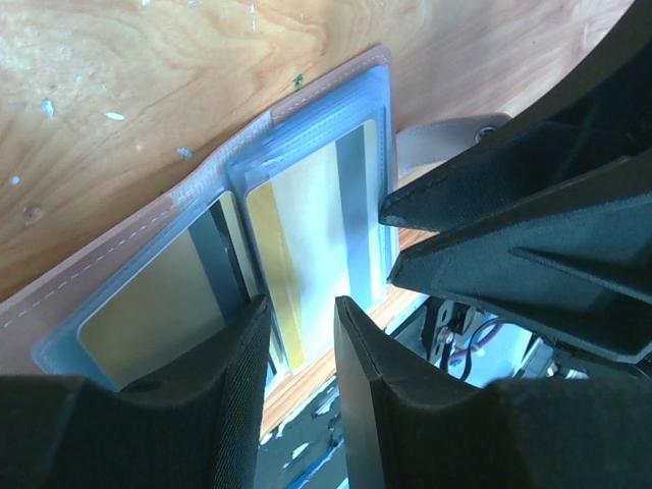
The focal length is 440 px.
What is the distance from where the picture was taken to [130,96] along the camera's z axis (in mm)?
98

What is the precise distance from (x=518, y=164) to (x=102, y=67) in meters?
0.134

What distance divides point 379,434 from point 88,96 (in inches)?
3.45

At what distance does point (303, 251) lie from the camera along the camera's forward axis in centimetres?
15.0

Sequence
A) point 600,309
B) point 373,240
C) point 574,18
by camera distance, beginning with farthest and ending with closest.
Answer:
point 574,18 > point 373,240 > point 600,309

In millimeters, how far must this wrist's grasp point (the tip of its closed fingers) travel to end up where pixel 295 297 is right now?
9

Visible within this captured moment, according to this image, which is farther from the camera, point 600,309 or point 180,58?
point 600,309

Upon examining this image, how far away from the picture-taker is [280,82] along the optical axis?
0.131m

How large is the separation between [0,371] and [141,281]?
37 mm

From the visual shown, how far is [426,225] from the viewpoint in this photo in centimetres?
17.4

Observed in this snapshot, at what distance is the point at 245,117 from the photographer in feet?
0.413

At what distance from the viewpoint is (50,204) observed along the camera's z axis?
0.306 ft

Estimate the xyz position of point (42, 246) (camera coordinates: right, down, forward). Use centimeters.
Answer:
(-6.4, 0.0, 9.5)

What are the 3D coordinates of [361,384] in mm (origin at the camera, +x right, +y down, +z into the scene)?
(6, 26, 82)

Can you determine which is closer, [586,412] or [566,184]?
[586,412]

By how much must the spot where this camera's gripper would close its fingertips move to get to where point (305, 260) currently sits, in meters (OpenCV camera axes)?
(0.002, -0.015, 0.004)

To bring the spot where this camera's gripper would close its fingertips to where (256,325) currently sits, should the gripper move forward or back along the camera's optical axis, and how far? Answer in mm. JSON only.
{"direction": "back", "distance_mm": 31}

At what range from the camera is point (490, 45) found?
0.228 meters

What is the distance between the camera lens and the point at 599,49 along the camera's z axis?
15.2cm

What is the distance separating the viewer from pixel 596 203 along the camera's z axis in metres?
0.121

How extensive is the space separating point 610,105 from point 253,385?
14.2 centimetres

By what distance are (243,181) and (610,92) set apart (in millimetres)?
120

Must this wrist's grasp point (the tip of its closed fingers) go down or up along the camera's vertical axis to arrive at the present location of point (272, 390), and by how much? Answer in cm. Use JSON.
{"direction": "down", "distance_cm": 4.5}

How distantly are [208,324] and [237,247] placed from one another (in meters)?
0.026

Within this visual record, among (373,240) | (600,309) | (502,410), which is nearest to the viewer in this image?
(502,410)

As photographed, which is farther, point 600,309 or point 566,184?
point 600,309

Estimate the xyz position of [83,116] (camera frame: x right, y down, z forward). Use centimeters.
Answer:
(-5.3, -2.8, 9.2)
